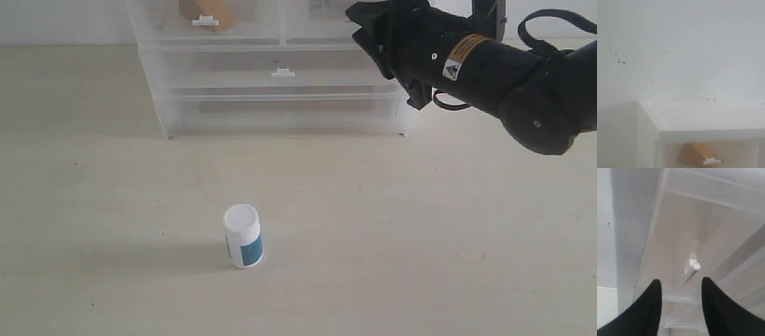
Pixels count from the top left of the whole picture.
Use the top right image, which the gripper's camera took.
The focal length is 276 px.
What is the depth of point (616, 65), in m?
0.552
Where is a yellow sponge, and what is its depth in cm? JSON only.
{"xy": [695, 154], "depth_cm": 44.1}
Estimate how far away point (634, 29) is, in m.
0.548
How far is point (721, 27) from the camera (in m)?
0.608
